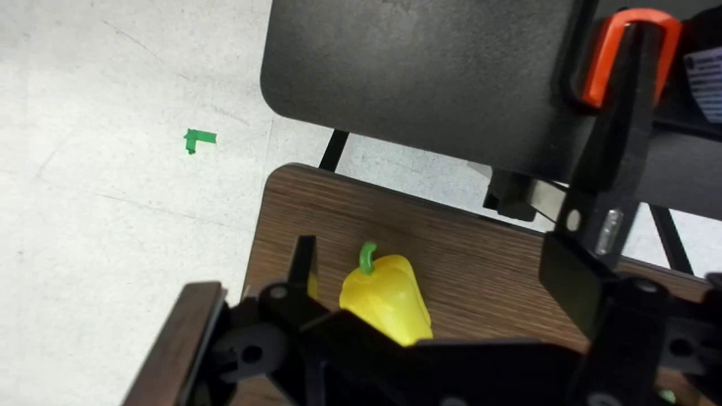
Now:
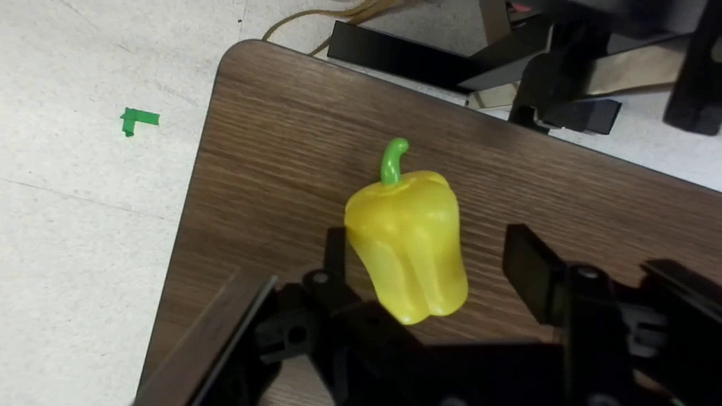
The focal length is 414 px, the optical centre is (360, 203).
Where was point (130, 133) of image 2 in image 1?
[192, 151]
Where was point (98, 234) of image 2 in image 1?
[169, 239]
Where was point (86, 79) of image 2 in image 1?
[154, 105]
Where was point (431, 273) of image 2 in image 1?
[408, 335]
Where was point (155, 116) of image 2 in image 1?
[213, 135]
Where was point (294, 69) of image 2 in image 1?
[316, 183]
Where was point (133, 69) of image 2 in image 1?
[193, 95]
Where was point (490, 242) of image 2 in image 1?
[465, 302]
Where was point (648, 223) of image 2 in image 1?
hidden
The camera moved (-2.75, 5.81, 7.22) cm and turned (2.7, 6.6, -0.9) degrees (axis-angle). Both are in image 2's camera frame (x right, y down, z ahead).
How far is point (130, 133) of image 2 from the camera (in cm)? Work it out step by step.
Match in image 1: (192, 151)
Lens distortion: small
Corrected for the turn = (192, 151) rotated by (-2.7, -6.6, 0.9) degrees = (135, 165)
Shift in y = 165 - 133 = 32 px
Pixels from centre = 165 - 203 = -38 px
Depth = (focal length * move down - pixels from centre * move ahead) / shift = (414 * 5.81 - (-38) * 7.22) / 32 = (2405.34 - (-274.36)) / 32 = 2679.7 / 32 = 83.7 cm
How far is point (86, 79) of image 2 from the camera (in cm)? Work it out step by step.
Match in image 1: (154, 105)
Lens distortion: small
Corrected for the turn = (154, 105) rotated by (-2.7, -6.6, 0.9) degrees = (95, 116)
Shift in y = 116 - 79 = 37 px
Pixels from centre = 116 - 203 = -87 px
Depth = (focal length * move down - pixels from centre * move ahead) / shift = (414 * 5.81 - (-87) * 7.22) / 37 = (2405.34 - (-628.14)) / 37 = 3033.48 / 37 = 82.0 cm
